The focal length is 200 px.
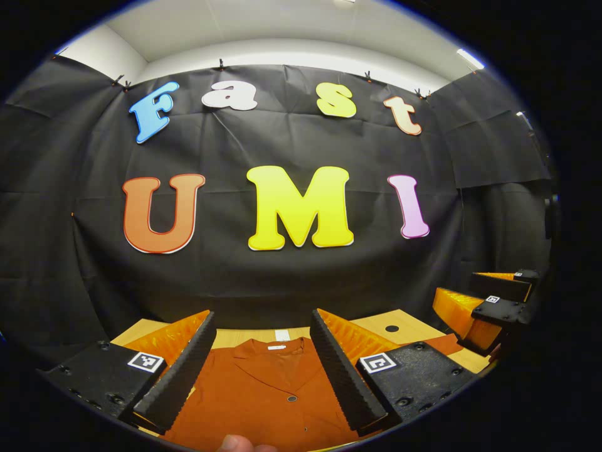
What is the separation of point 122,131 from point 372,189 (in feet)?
3.541

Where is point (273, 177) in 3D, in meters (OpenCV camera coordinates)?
(-0.083, -0.174, 0.617)

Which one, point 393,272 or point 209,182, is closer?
point 209,182

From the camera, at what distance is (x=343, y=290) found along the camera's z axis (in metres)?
0.669

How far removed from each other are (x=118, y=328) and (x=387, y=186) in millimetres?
1300

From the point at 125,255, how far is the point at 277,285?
56.0 cm

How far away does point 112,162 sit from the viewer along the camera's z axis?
1.627ft

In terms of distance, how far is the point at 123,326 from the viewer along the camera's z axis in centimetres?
48.6

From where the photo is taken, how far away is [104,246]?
476 millimetres

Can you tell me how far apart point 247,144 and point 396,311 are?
94.1 cm

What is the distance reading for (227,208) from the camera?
0.586 metres

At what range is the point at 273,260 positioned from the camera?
60.7 centimetres

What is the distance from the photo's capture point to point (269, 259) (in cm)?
60.4

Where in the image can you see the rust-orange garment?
[261, 395]

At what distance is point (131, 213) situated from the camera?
1.683ft

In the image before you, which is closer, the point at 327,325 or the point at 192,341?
the point at 192,341

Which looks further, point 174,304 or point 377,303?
point 377,303

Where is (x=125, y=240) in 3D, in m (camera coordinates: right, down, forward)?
(-0.606, 0.057, 0.502)
